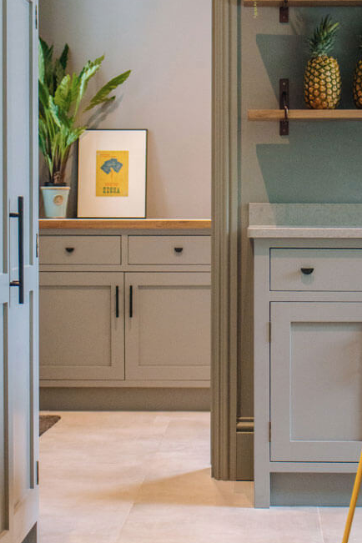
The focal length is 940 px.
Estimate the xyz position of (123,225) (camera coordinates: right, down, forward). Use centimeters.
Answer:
(-31, -25, 509)

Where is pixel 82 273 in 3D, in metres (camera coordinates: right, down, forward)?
(-0.53, 0.01, 5.09)

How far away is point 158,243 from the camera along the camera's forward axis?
16.7ft

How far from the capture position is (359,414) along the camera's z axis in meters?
3.33

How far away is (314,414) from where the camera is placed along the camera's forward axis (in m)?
3.34

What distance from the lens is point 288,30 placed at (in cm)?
372

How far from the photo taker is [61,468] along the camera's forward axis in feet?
13.0

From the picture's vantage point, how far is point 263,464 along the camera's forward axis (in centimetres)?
337

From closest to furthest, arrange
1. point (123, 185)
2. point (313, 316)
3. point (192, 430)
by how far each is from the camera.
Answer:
point (313, 316) < point (192, 430) < point (123, 185)

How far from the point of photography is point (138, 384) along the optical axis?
16.8 feet

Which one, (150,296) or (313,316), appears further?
(150,296)

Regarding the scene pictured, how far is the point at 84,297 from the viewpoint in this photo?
5106 mm

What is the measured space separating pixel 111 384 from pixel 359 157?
81.2 inches

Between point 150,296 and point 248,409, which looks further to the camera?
point 150,296

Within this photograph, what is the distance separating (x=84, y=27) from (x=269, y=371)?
3145 mm

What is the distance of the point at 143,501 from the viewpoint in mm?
3445

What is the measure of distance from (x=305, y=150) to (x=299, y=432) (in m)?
1.13

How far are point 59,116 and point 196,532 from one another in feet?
10.1

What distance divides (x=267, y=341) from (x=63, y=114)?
2.65 meters

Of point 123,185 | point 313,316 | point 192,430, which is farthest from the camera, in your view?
point 123,185

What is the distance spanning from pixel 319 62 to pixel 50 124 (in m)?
2.29

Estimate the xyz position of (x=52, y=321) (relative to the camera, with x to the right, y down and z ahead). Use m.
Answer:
(-0.70, 0.27, 5.11)
